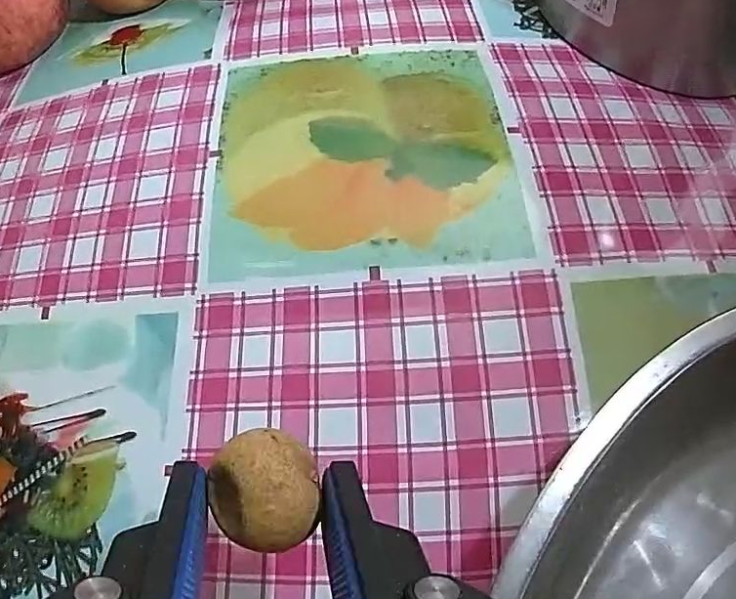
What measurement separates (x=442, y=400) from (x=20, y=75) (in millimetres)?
297

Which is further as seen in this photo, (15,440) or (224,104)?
(224,104)

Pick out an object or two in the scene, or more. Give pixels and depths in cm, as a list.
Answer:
- small brown fruit [265,491]: 10.8 cm
- steel bowl [602,466]: 13.8 cm

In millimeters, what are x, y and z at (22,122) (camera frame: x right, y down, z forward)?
(-173, -94, 261)

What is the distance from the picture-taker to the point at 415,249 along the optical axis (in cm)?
20.5

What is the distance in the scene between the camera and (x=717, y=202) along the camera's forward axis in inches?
8.22

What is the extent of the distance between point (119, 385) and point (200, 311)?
1.50 inches

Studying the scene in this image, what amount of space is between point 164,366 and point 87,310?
4.2 centimetres

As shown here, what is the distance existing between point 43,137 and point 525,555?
0.27 metres

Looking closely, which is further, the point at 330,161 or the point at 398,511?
the point at 330,161

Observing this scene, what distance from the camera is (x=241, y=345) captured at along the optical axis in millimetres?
193

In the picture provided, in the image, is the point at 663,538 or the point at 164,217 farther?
the point at 164,217

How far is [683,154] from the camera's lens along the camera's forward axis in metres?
0.22

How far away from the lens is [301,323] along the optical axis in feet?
0.64

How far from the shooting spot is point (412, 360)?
0.613 ft

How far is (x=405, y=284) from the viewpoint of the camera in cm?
19.9

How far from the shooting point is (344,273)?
0.20 metres

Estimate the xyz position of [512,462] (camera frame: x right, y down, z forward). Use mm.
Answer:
(44, 47, 169)
